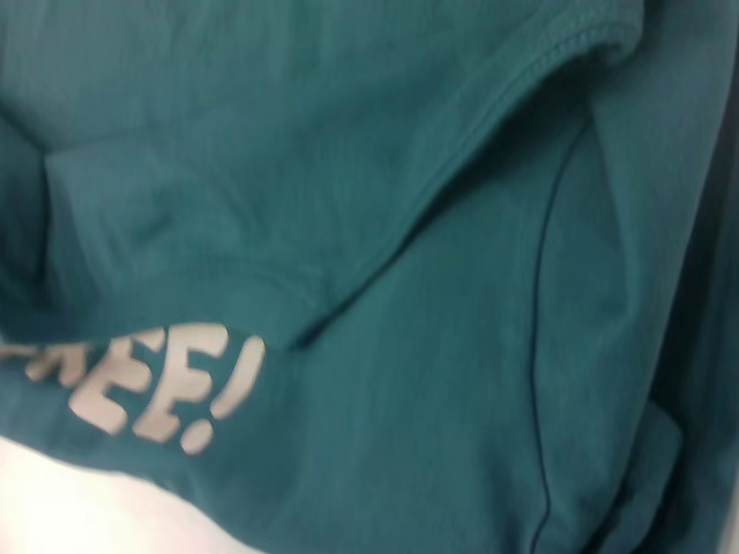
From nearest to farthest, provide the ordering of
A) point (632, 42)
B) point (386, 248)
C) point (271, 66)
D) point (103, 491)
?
point (632, 42) → point (386, 248) → point (271, 66) → point (103, 491)

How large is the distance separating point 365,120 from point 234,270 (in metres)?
0.083

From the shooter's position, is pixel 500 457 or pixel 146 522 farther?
pixel 146 522

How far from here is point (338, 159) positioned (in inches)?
10.53

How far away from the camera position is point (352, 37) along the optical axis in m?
0.267

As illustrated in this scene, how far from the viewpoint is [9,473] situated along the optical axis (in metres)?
0.378

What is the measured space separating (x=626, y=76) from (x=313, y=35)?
12.6cm

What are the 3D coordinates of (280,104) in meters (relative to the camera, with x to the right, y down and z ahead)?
(-0.039, -0.070, 0.279)

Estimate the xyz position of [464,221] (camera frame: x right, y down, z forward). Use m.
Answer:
(0.031, -0.020, 0.243)

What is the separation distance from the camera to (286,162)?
10.95 inches

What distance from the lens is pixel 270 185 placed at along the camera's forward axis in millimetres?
283

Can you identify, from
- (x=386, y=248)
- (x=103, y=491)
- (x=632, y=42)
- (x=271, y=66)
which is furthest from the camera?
(x=103, y=491)

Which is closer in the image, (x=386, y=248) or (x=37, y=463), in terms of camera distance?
(x=386, y=248)

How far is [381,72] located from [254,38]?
2.98 inches

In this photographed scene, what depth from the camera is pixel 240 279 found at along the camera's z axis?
0.944 feet

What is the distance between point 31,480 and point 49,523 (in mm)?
26

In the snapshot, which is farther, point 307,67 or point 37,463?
point 37,463

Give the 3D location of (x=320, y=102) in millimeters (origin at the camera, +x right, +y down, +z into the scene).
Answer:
(-21, -68, 267)

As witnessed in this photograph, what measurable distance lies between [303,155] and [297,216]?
0.079 ft

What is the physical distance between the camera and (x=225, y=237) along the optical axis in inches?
11.54

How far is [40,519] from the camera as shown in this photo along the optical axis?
0.358 m

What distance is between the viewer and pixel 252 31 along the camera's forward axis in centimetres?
30.1

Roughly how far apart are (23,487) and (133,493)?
9.3 centimetres
